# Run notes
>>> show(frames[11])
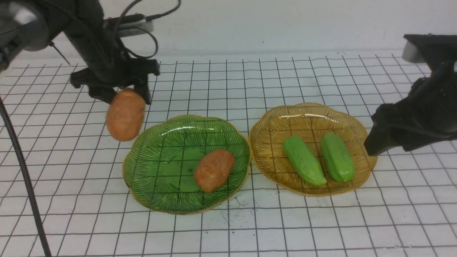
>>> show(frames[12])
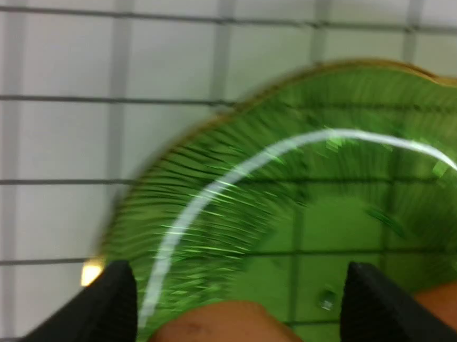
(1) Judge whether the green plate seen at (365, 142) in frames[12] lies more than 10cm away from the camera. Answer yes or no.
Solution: yes
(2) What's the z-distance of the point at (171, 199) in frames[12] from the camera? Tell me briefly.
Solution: Looks like 22.5cm.
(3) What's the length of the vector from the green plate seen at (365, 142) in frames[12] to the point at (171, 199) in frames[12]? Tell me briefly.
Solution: Approximately 9.9cm.
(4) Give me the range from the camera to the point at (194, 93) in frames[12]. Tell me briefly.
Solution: Looks like 23.4cm.
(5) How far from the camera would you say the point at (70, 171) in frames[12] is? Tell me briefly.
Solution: 23.1cm or so.
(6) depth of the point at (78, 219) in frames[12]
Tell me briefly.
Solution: Around 23.3cm.
